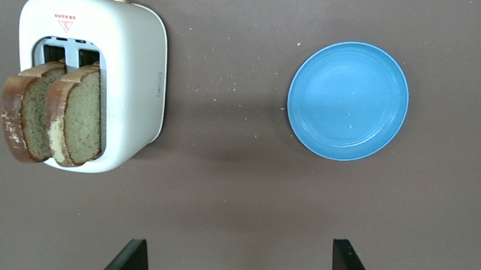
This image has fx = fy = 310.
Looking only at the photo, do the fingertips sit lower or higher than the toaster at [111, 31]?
lower

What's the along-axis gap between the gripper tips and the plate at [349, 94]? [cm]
37.4 cm

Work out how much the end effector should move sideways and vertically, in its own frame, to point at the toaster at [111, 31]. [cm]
left 16.2 cm, then up 15.6 cm

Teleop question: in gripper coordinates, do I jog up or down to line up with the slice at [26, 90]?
up

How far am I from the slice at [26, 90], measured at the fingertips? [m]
0.291 m

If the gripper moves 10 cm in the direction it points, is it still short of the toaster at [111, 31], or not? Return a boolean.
true

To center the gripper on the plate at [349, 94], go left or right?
right

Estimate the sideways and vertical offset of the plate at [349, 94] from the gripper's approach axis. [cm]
right 15.9 cm, then up 8.4 cm

